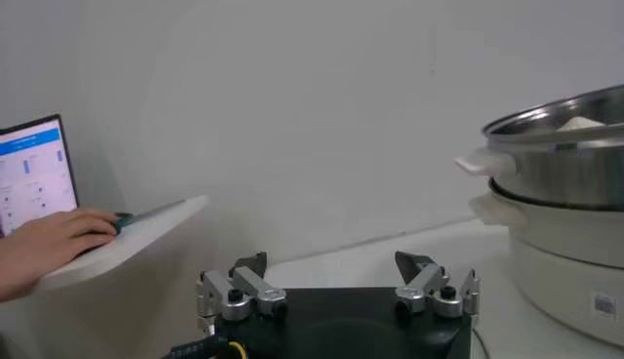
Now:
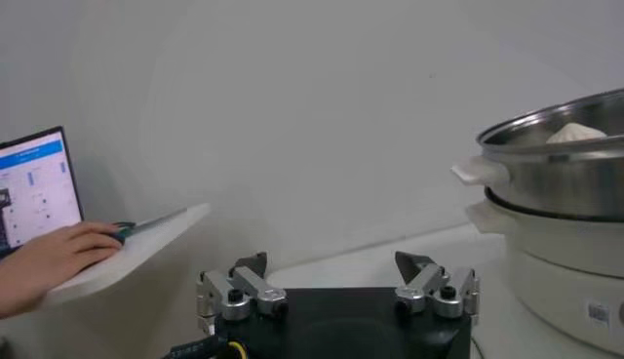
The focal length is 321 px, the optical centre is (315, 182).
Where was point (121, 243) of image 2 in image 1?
[117, 231]
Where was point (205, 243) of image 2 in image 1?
[203, 236]
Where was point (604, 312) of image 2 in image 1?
[610, 305]
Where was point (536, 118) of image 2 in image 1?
[543, 112]
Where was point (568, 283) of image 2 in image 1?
[574, 275]
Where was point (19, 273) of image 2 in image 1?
[12, 257]
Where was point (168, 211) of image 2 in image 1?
[166, 203]
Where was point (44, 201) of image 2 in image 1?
[40, 190]
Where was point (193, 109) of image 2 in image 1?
[193, 100]
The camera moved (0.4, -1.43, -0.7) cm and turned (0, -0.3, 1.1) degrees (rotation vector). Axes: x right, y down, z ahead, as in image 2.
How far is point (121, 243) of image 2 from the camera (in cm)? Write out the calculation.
In image 1: (117, 231)
Lens distortion: small
Corrected for the turn = (117, 231) rotated by (0, 0.3, -1.1) degrees = (120, 235)
Disparity in y = 235 - 243 = -8 px, too small to triangulate
Depth by eye ≈ 49.9 cm
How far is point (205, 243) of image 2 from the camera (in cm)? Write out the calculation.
In image 1: (203, 236)
Lens distortion: small
Corrected for the turn = (203, 236) rotated by (0, 0.3, -1.1) degrees = (206, 238)
Disparity in y = 238 - 243 = -5 px, too small to triangulate
Depth by eye ≈ 78.2 cm
